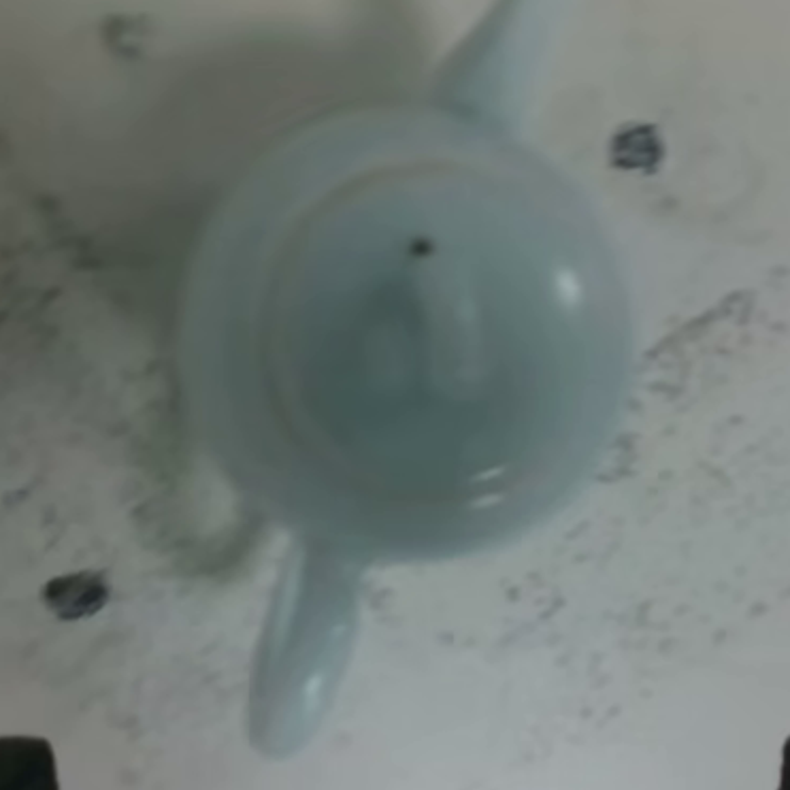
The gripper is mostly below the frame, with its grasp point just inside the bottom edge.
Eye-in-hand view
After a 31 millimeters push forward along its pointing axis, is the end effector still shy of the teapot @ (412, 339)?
Yes.
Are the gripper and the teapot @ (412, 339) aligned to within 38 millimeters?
Yes.
